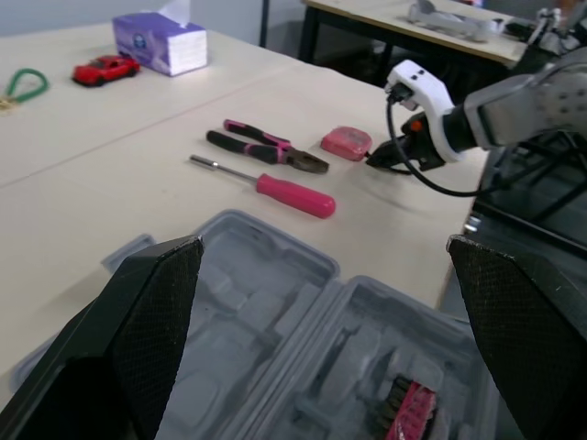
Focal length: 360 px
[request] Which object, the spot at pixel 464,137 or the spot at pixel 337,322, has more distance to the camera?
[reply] The spot at pixel 464,137, I'd say.
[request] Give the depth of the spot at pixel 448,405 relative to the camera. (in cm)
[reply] The spot at pixel 448,405 sits about 22.9 cm away.
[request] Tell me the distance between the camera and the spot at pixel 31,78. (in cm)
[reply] 50.6 cm from the camera.
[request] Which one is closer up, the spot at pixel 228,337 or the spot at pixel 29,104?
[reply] The spot at pixel 228,337, it seems.
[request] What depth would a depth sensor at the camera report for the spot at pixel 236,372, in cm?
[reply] 22.8 cm.
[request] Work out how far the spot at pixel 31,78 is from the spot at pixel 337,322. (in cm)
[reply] I'd say 54.2 cm.
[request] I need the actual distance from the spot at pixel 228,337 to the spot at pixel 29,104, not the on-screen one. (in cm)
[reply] Looks like 42.5 cm.
